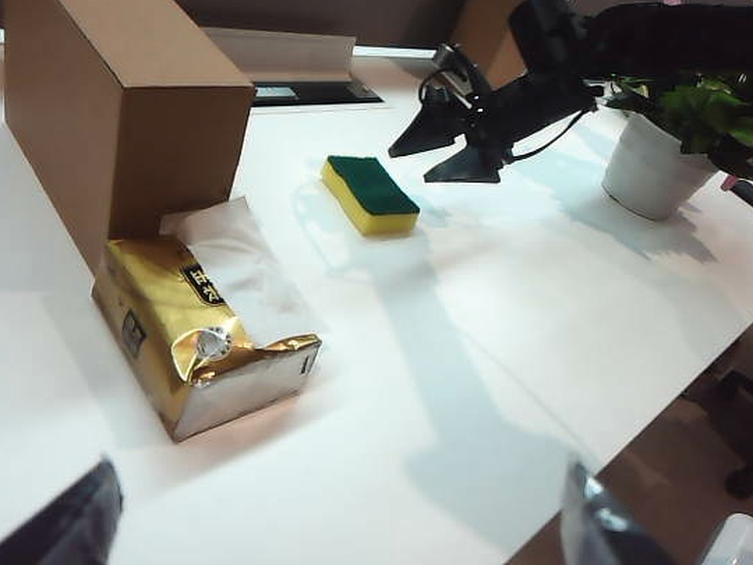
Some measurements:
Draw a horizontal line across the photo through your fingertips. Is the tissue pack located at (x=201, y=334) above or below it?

Above

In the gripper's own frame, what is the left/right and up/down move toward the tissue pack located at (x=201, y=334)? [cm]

11.9 centimeters left, then 17.1 centimeters down

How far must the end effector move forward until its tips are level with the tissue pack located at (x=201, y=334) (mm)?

Approximately 253 millimeters

